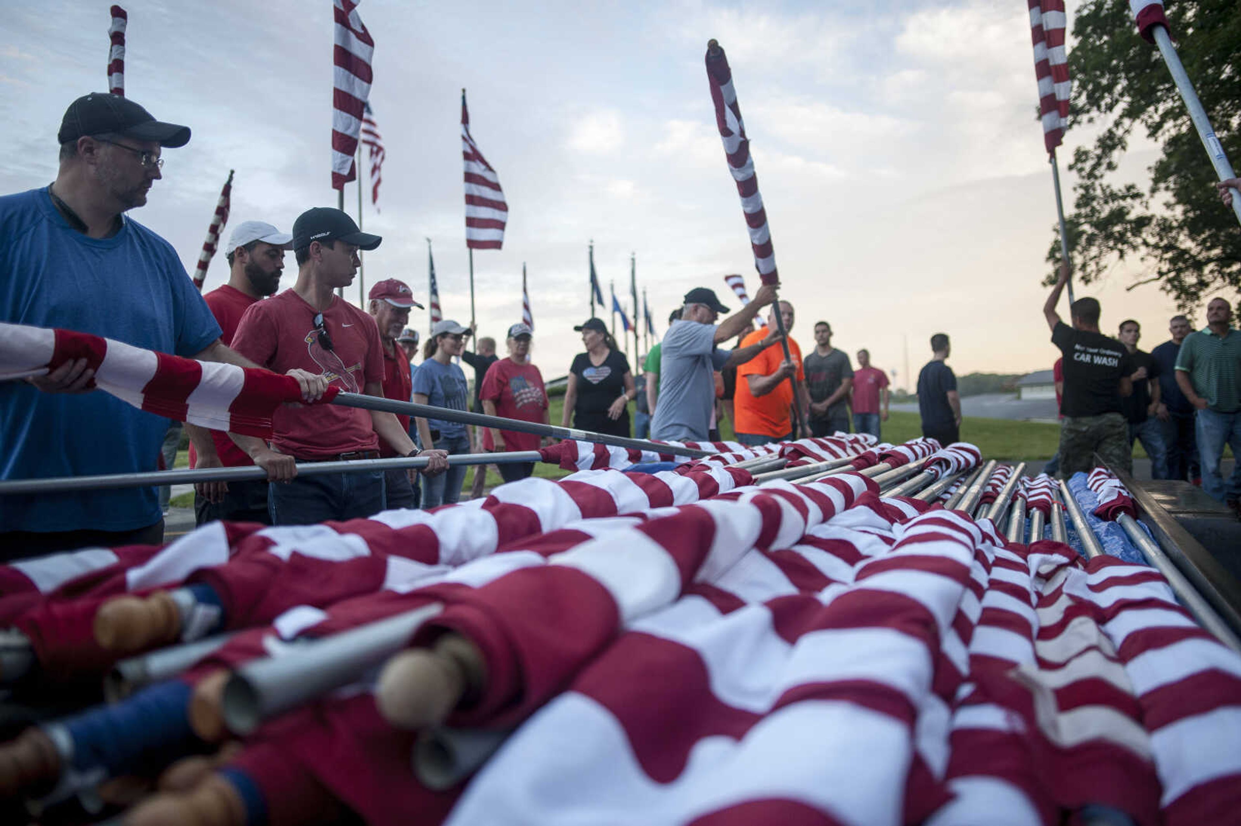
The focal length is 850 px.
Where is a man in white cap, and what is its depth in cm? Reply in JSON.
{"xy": [227, 308], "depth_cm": 304.5}
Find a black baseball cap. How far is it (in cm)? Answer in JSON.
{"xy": [118, 121], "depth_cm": 202.4}
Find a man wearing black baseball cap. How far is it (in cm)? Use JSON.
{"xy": [341, 364], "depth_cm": 289.3}
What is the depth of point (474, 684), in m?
0.992
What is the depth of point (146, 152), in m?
2.076
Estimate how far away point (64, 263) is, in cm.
197.2
